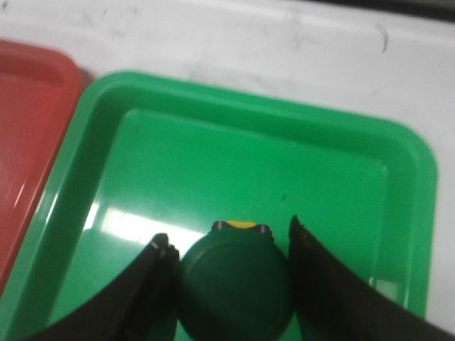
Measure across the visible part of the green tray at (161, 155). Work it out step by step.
True span ≈ 26.6 cm
Edge pixels: (38, 207), (435, 184)
Span in the image = sqrt((435 - 38)^2 + (207 - 184)^2) = 398 px
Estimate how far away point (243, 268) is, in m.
0.089
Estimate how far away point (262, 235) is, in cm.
10.0
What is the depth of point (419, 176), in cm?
23.5
